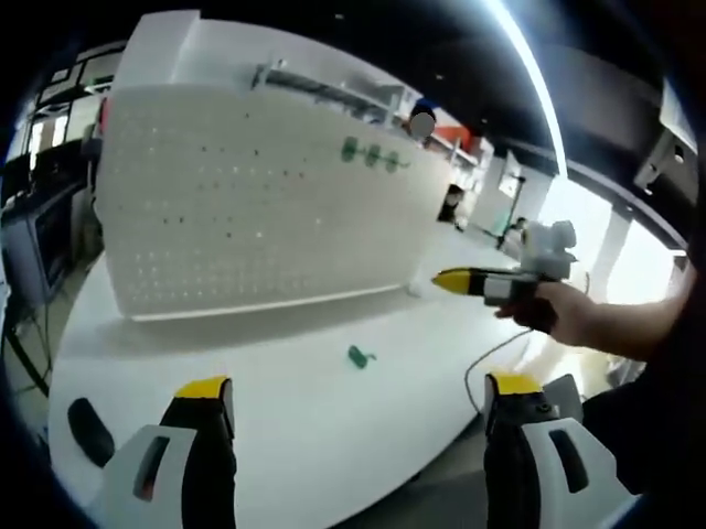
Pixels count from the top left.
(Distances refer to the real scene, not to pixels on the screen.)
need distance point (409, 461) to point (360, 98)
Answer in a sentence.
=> Taking depth into account, point (409, 461) and point (360, 98) are 294.6 centimeters apart.
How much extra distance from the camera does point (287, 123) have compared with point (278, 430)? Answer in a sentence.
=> Relative to the camera, point (287, 123) is deeper than point (278, 430) by 5.0 centimeters.
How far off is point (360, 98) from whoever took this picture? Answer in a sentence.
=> The distance between the lens and point (360, 98) is 217.5 centimeters.
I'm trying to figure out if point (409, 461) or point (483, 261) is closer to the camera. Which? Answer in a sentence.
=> Measured from the camera, the closer of point (409, 461) and point (483, 261) is point (409, 461).
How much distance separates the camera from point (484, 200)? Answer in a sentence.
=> The camera depth at point (484, 200) is 454.6 centimeters.
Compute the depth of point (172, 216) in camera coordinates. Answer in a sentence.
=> The camera is separated from point (172, 216) by 25.3 centimeters.
